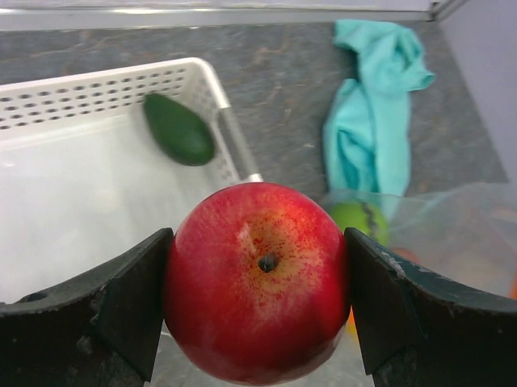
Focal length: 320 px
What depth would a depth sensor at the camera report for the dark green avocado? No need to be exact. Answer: 343 mm
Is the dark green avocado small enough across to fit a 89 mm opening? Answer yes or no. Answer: Yes
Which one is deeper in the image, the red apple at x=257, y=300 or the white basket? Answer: The white basket
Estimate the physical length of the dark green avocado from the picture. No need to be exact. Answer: 99 mm
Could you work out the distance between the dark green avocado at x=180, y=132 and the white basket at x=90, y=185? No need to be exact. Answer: 115 mm
